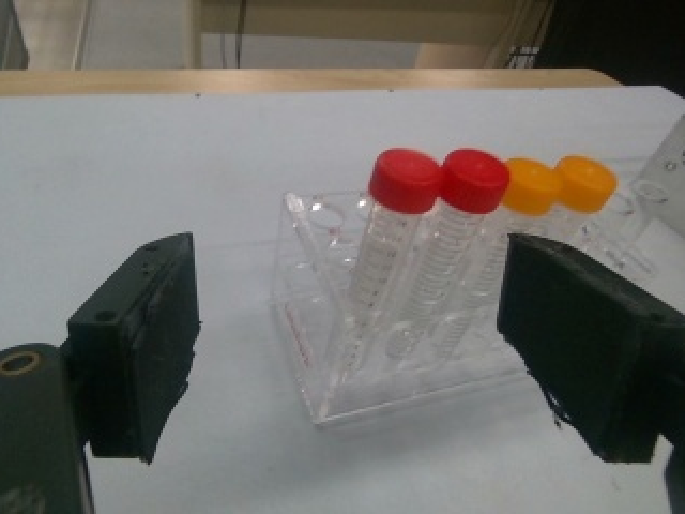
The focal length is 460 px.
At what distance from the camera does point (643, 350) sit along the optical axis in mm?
73

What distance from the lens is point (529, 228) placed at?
0.168 meters

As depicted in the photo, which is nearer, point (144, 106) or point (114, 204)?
point (114, 204)

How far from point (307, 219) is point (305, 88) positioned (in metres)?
0.344

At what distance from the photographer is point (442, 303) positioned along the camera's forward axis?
18.1 cm

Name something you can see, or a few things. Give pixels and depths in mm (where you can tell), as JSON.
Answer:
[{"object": "red caps", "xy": [437, 180], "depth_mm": 141}, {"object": "clear rack", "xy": [384, 354]}]

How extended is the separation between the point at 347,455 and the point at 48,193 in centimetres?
24.3

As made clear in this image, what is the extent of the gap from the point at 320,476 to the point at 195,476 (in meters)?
0.051

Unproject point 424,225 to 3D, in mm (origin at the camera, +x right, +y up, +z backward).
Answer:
(27, 10, -155)

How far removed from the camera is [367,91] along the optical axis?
476mm

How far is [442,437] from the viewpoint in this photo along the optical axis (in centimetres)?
21.8

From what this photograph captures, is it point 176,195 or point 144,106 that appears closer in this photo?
point 176,195

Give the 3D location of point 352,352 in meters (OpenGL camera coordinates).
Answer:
(0.003, -0.038, -0.187)

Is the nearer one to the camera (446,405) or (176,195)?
(446,405)

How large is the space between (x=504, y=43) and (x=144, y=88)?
1.675m

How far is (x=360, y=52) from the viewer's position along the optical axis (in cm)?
241.8

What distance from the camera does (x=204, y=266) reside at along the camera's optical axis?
0.264 m

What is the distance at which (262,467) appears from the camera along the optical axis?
0.190 metres
